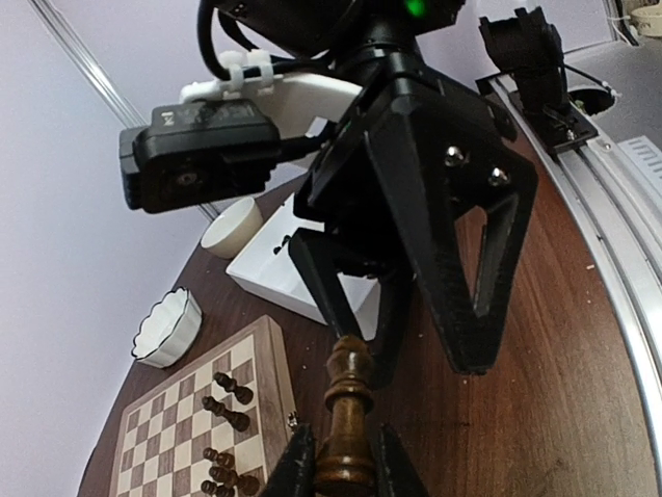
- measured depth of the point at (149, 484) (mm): 279
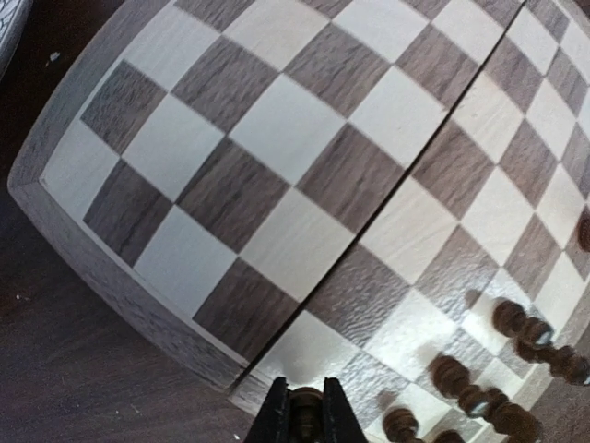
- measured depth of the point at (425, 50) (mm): 104
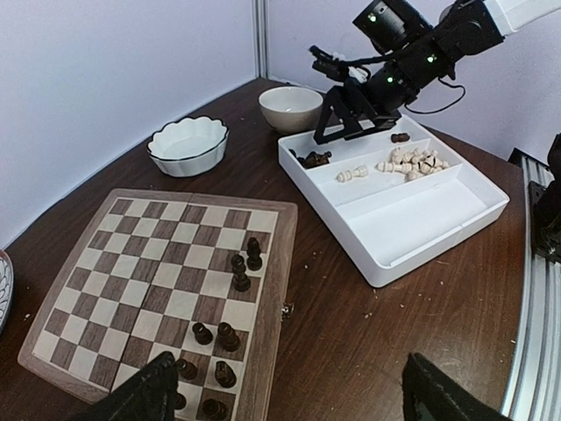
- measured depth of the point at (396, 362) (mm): 258
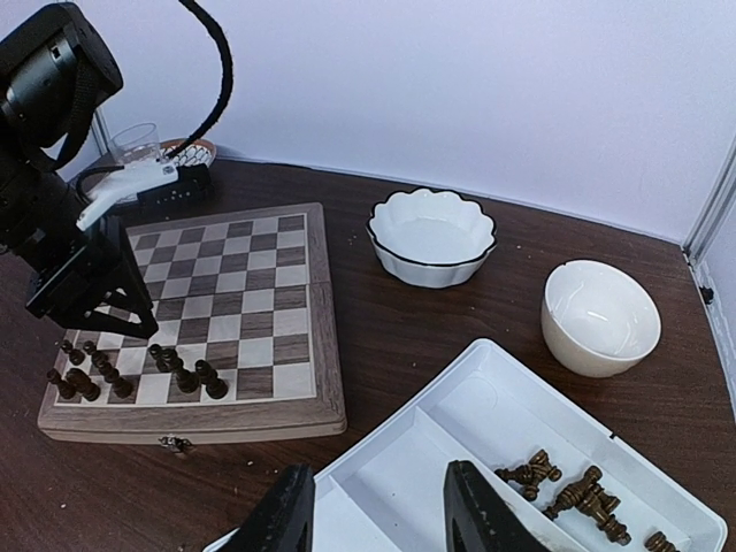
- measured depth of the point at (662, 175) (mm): 444
